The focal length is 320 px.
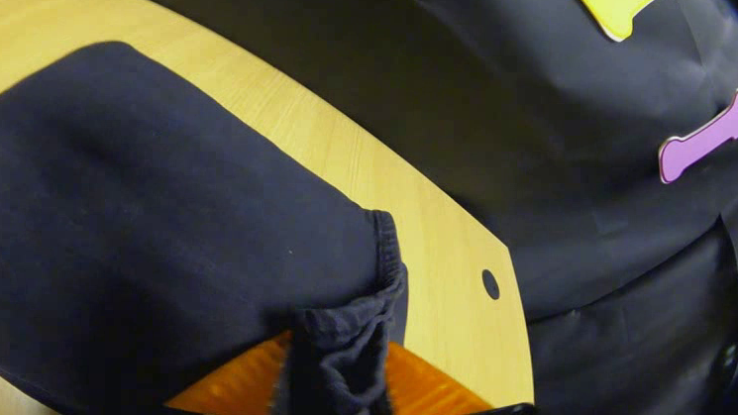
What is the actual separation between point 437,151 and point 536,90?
0.153 m

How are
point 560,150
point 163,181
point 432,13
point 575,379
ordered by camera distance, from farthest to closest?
point 575,379
point 560,150
point 432,13
point 163,181

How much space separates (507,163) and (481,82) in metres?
0.130

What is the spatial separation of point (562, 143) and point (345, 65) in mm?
292

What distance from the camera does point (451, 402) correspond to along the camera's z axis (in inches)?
3.06

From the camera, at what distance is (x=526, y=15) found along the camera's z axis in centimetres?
24.5

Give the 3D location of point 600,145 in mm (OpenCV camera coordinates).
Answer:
(331, -101, 354)

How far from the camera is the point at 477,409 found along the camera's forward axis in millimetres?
72

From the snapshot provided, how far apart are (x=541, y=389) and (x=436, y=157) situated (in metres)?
0.719

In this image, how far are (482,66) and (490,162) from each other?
14.4 cm

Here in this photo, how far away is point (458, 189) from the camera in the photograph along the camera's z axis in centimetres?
42.4

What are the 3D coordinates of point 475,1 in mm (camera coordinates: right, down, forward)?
(113, -233, 241)

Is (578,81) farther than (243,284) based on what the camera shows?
Yes

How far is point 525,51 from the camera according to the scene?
279 millimetres

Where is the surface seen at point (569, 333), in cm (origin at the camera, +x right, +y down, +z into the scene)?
(47.7, 32.6, 58.0)

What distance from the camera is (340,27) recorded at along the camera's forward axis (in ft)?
0.883

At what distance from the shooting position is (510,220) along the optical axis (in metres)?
0.475

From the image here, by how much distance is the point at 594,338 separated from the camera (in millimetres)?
544

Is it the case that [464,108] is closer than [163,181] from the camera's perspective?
No

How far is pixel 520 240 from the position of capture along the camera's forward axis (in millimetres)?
516

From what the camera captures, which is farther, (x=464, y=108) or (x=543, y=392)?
(x=543, y=392)

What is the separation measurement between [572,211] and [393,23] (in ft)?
1.426

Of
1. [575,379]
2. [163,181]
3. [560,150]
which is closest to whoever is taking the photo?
[163,181]
